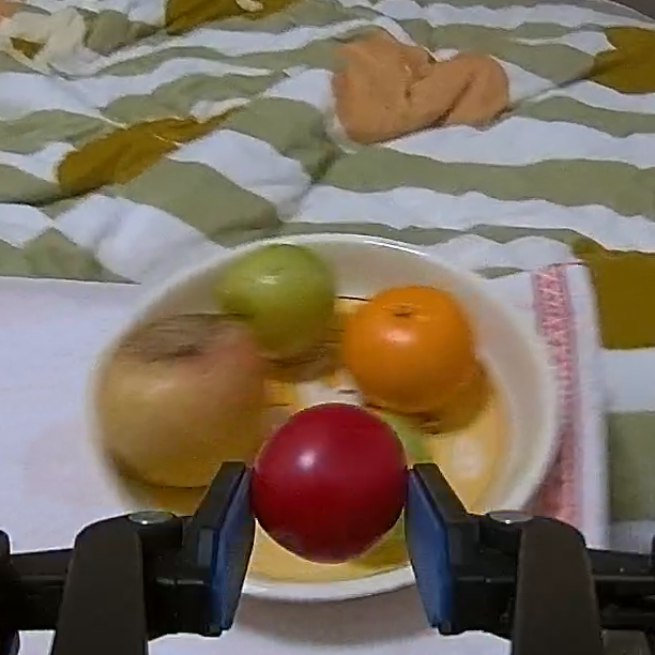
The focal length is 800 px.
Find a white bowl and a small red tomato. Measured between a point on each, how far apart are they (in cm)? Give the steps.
White bowl: at (368, 264), depth ≈ 40.1 cm
Small red tomato: at (333, 472), depth ≈ 13.0 cm
Gap across the image ≈ 4.8 cm
Depth gap = 40.1 - 13.0 = 27.1 cm
Distance = √(gap across the image² + depth gap²) = √(4.8² + 27.1²) = 27.5 cm
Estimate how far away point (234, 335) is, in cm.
31.1
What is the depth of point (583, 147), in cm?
83.7
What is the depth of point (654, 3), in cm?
133.8
